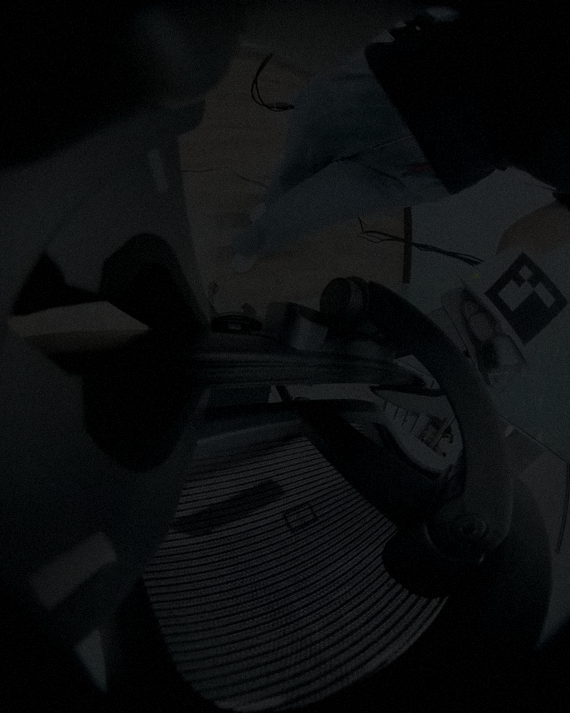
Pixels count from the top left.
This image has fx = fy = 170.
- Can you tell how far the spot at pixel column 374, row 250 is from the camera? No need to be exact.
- 48 inches.
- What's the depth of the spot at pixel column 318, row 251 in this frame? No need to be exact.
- 40 inches.
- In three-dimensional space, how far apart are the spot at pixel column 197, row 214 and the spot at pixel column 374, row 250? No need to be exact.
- 54 inches.
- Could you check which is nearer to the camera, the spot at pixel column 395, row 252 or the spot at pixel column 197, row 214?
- The spot at pixel column 197, row 214.
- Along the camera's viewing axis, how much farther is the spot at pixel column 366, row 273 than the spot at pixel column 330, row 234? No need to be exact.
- 10 inches.
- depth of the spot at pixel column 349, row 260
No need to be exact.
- 45 inches.
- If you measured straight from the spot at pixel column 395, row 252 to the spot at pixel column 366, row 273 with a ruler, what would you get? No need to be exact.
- 21 inches.
